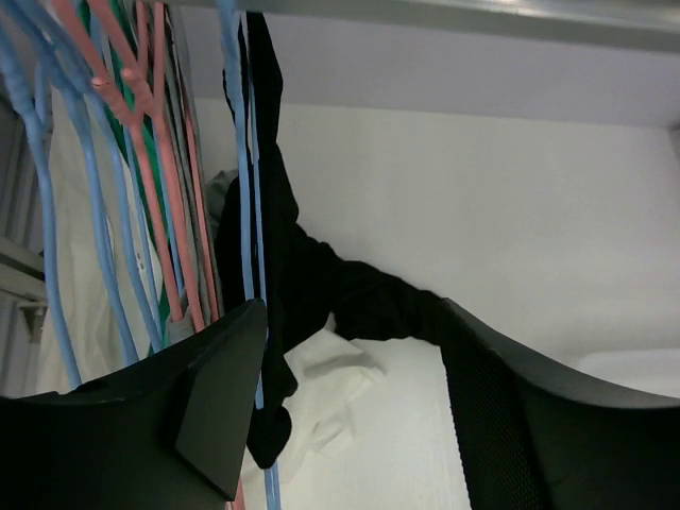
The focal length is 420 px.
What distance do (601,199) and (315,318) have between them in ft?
1.806

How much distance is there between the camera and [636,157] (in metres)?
0.756

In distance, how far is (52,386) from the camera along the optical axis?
42.3 centimetres

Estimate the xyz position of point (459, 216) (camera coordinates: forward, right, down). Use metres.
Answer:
(0.653, 0.180, -0.062)

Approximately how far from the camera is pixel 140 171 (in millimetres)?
170

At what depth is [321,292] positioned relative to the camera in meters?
0.526

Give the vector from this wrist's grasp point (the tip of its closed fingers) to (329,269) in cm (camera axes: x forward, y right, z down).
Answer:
(39.2, -2.1, -0.1)

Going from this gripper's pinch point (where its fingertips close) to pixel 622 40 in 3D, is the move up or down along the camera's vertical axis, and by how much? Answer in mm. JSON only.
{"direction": "up", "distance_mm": 86}

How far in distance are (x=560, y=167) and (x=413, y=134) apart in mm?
269

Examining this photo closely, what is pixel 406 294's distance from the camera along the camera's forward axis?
552mm

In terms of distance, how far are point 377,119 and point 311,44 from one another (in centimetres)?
17.4

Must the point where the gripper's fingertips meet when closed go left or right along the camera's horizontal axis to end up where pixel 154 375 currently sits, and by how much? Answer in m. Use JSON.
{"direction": "left", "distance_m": 0.039}

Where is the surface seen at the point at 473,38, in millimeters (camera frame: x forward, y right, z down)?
(548, 170, -289)

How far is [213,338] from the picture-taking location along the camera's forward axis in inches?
4.12

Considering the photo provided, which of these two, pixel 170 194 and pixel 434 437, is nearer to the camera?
pixel 170 194

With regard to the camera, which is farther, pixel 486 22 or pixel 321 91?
pixel 321 91

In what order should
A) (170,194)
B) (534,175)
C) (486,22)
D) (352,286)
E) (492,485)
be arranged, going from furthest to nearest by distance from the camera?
(534,175), (352,286), (170,194), (486,22), (492,485)

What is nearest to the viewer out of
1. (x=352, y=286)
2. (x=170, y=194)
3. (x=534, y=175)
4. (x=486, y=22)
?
(x=486, y=22)

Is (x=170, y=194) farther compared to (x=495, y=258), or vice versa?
(x=495, y=258)

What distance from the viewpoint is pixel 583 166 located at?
2.388 ft

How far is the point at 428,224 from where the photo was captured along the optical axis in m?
0.639

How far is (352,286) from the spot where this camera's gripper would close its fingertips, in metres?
0.391

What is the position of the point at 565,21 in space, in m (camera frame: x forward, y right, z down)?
(0.121, 0.065, -0.069)

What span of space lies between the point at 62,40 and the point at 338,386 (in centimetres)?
47.3

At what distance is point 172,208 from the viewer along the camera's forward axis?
17.5 cm

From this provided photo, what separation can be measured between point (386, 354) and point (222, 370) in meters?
0.487

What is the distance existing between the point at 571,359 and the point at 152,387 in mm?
674
